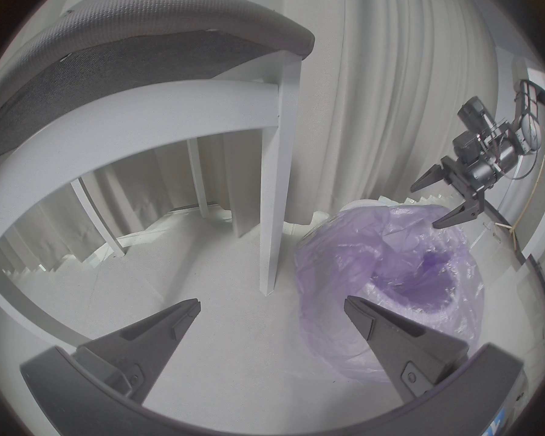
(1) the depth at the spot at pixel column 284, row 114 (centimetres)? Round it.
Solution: The camera is 13 centimetres from the spot at pixel column 284, row 114.
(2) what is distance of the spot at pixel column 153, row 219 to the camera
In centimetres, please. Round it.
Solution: The camera is 47 centimetres from the spot at pixel column 153, row 219.
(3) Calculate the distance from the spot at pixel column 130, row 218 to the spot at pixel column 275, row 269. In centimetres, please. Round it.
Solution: The distance is about 50 centimetres.
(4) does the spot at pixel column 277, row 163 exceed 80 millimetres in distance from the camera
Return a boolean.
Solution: True
